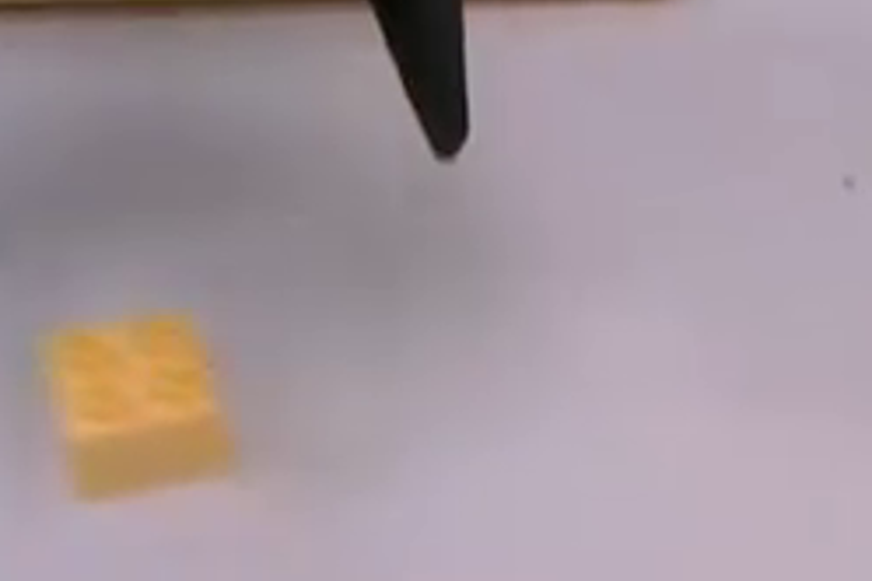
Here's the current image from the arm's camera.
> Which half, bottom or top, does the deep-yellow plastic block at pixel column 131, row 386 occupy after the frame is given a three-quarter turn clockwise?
bottom
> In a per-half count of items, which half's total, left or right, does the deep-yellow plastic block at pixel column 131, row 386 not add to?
right
